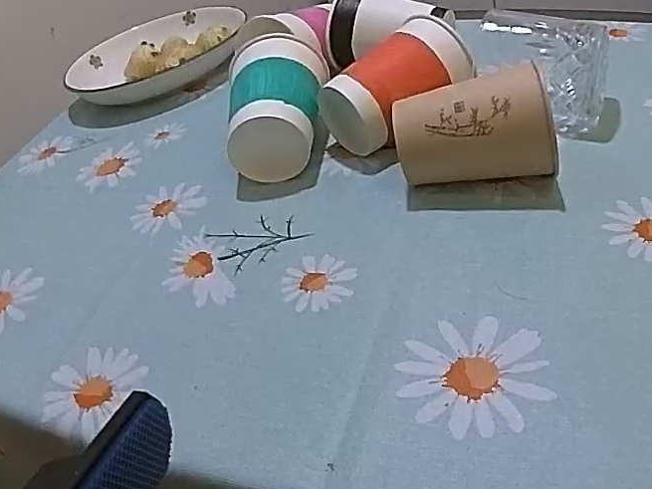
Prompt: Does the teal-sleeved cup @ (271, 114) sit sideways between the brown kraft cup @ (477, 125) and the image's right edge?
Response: no

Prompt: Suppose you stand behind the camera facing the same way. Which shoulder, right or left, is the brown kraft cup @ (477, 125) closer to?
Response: right

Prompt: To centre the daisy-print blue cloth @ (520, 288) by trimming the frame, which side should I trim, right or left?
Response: left

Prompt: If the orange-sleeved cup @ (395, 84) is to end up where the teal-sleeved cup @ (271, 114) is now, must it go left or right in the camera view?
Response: left

